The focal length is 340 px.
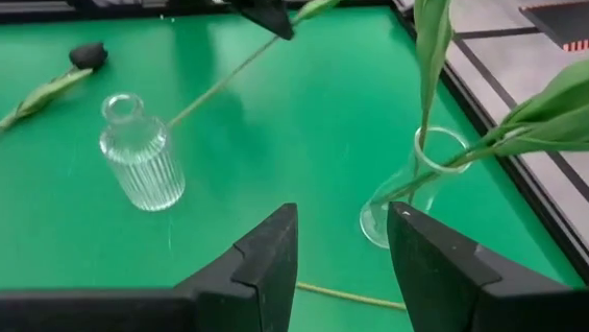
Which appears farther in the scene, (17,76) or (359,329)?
(17,76)

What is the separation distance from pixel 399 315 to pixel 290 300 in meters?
0.276

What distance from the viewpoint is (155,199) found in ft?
1.145

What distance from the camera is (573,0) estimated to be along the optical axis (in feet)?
8.300

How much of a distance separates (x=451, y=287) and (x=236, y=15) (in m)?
0.594

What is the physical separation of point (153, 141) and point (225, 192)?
10.8cm

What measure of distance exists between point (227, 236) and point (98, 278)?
122 mm

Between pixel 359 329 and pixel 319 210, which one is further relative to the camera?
pixel 319 210

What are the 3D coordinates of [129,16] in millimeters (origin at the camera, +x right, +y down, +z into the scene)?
(-261, -237, 538)

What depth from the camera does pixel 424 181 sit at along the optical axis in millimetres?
266

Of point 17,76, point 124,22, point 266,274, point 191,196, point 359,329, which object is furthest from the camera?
point 124,22

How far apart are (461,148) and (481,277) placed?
232 mm

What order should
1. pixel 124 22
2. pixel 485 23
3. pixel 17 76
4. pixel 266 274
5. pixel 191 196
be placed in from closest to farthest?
pixel 266 274 < pixel 191 196 < pixel 17 76 < pixel 124 22 < pixel 485 23

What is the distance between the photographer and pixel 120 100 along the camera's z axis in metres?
0.282

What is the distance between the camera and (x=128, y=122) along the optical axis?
0.903ft

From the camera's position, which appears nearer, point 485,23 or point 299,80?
point 299,80

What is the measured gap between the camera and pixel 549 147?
17.2cm

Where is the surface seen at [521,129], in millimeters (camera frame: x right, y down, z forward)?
(130, -21, 188)

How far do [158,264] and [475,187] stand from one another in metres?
0.376

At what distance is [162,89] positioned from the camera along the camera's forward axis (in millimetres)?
463

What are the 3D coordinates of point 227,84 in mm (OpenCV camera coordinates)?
(-94, -116, 481)

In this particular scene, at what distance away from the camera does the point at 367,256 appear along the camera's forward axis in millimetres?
355

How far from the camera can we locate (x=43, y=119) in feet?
1.363
